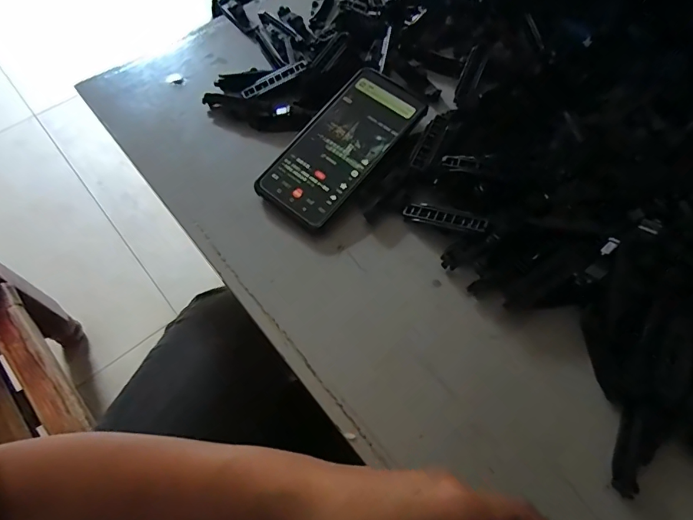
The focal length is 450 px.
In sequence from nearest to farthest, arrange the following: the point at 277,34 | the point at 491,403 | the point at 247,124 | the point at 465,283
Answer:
1. the point at 491,403
2. the point at 465,283
3. the point at 247,124
4. the point at 277,34

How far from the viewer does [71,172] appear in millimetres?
1232

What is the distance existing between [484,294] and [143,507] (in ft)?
0.897

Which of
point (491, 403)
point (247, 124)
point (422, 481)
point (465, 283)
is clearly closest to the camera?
point (422, 481)

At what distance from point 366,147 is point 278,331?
0.610 ft

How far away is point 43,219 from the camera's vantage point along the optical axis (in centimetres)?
119.2

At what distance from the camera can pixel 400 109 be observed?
43.1cm

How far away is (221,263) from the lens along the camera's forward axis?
39.3cm

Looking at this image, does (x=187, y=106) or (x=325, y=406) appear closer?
(x=325, y=406)

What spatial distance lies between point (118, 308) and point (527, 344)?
0.964 m

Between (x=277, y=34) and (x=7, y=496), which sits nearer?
(x=7, y=496)

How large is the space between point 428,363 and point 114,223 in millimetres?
1061

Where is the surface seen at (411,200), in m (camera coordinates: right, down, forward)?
(0.057, -0.053, 0.404)

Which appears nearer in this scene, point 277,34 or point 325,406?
point 325,406

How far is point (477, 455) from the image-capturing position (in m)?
0.314

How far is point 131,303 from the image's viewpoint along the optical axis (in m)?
1.044

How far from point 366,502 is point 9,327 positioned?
649 mm

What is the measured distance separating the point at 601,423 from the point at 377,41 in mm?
409

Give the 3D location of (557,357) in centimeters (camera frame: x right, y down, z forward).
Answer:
(16.0, 7.4, 34.3)

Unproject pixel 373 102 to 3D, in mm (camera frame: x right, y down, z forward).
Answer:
(26, -151, 435)

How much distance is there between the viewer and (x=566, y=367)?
1.113 feet

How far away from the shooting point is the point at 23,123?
50.96 inches

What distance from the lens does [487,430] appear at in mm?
322
